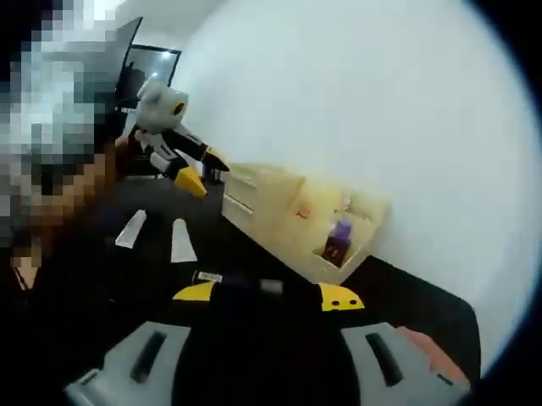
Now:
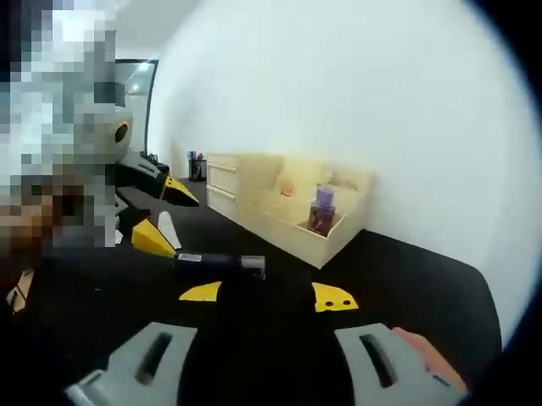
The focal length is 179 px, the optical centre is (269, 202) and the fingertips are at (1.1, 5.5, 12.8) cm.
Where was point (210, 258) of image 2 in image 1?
[230, 279]
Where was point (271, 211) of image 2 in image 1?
[287, 232]
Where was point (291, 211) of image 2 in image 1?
[307, 234]
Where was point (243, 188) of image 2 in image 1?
[261, 204]
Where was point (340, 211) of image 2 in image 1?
[354, 244]
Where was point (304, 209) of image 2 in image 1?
[320, 234]
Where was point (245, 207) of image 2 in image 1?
[261, 224]
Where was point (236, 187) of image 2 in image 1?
[255, 203]
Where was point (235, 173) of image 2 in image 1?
[255, 189]
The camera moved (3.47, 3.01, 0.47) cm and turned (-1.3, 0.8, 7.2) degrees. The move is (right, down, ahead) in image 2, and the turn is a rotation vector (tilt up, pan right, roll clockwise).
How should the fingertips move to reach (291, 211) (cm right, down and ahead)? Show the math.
Same point in image 1: (307, 234)
Lens distortion: small
With the camera's turn undone = (307, 234) rotated by (1.3, -0.8, -7.2) degrees = (308, 225)
Disparity in x = 308 − 291 = 17 px
Pixels from centre = 308 − 269 = 39 px
Depth = (focal length × move right − pixels from centre × move ahead) / disparity = (179 × 3.47 − 39 × 0.47) / 17 = (621.13 − 18.33) / 17 = 602.8 / 17 = 35.5 cm
Right of the camera = (x − centre x) × depth / focal length = (291 − 269) × 35.5 / 179 = 4.4 cm
Down from the camera = (y − centre y) × depth / focal length = (211 − 202) × 35.5 / 179 = 1.8 cm
From the fingertips = (right, down, depth) − fingertips = (4.4, 1.8, 35.5) − (1.1, 5.5, 12.8) = (3.3, -3.7, 22.7) cm
Would closing now pinch that exact spot? no
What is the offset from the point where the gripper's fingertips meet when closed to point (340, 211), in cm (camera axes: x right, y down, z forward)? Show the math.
Same point in image 1: (354, 244)
Lens distortion: too large to triangulate
Estimated depth ≈ 32.7 cm
Right of the camera ≈ 13.7 cm
Down from the camera ≈ 1.9 cm
From the fingertips = (right, down, depth) − fingertips = (13.7, 1.9, 32.7) − (1.1, 5.5, 12.8) = (12.6, -3.6, 19.9) cm
Would closing now pinch that exact spot? no
